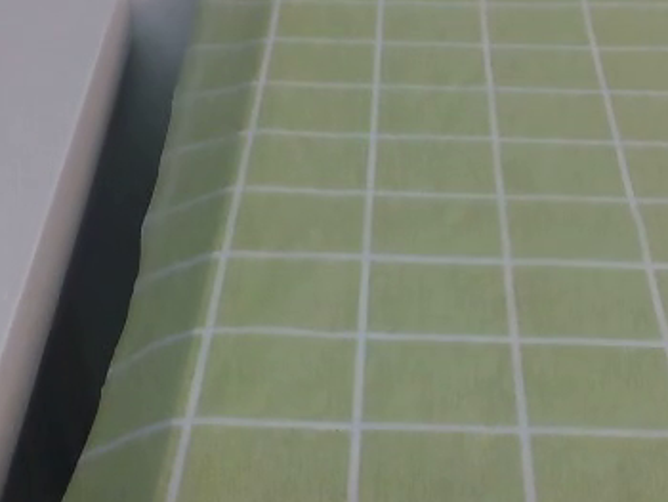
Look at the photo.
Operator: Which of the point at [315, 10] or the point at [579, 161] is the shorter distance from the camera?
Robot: the point at [579, 161]
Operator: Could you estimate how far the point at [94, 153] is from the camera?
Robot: around 19.7 in
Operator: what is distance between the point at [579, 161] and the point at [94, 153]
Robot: around 8.0 in
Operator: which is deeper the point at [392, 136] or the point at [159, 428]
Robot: the point at [392, 136]
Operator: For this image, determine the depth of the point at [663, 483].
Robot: around 12.7 in
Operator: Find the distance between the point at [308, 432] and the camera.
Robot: around 13.3 in
